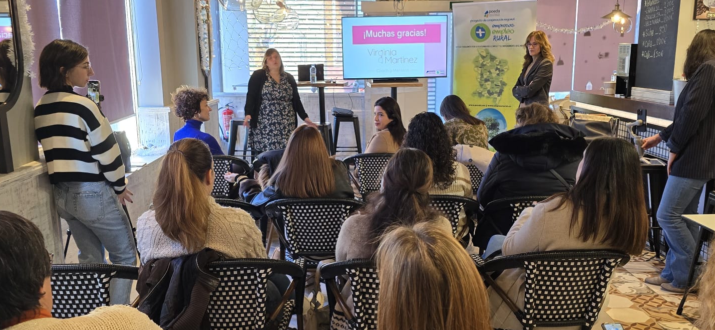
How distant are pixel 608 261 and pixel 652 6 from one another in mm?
4253

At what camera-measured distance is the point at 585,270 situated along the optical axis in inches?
82.9

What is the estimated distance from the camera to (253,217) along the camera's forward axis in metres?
3.49

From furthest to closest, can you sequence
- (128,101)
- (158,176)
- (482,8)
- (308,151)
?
1. (482,8)
2. (128,101)
3. (308,151)
4. (158,176)

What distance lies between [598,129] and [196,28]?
397 cm

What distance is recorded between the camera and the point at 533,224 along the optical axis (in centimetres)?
221

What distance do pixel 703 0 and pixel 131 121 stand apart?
5019 mm

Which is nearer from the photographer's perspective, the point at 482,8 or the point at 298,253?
the point at 298,253

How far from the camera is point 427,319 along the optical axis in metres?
1.03

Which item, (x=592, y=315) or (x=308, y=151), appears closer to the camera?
(x=592, y=315)

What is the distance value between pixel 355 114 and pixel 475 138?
432 cm

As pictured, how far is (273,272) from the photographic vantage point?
6.75 feet

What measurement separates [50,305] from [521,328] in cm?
161

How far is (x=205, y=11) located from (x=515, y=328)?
5.35 m

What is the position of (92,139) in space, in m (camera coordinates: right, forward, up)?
(-1.29, 2.98, 0.12)

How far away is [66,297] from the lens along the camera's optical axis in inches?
75.3

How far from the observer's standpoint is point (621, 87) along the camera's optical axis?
5.68 m

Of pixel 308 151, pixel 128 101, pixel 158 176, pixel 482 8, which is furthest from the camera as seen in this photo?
pixel 482 8

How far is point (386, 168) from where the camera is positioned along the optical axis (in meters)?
2.40

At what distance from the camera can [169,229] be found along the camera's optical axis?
2.08m

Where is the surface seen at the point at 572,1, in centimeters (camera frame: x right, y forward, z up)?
(351, 1002, 267)

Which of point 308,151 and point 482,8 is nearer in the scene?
point 308,151

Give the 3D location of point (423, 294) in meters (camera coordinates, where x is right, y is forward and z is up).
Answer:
(0.11, 1.04, -0.22)
